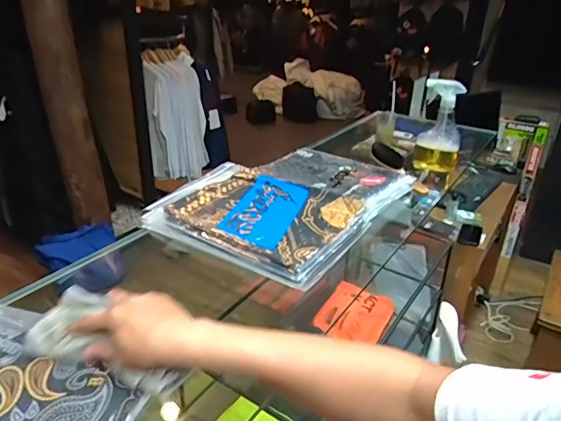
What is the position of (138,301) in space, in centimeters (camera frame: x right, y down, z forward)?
(-16.6, 10.7, 52.6)

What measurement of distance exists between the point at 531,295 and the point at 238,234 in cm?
224.5

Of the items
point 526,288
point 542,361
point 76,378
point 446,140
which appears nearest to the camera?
point 76,378

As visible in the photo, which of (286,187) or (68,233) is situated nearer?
(286,187)

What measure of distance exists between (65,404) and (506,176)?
2.096m

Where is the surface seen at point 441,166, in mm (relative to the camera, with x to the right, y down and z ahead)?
(385, -105, 1077)

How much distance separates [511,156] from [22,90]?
2.392 meters

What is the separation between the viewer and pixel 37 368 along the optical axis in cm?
51.0

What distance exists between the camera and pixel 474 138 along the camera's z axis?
2.093 meters

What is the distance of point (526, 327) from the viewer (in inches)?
89.17

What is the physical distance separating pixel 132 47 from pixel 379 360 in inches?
95.97

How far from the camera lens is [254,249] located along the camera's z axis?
70.8 cm

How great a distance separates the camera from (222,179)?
93.3 cm

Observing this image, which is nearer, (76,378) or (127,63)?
(76,378)

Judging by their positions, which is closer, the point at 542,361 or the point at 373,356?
the point at 373,356

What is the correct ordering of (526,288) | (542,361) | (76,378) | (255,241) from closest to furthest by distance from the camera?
(76,378) → (255,241) → (542,361) → (526,288)

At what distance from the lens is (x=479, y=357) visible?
206.8 centimetres

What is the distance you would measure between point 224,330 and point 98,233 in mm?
2304

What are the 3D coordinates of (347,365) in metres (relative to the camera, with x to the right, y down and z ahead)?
(0.065, 0.151, 0.440)

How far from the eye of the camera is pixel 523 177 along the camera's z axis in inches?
84.49

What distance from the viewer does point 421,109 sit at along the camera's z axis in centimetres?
206.8

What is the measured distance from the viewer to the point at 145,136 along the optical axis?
279.7 cm

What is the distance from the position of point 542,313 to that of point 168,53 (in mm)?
2398
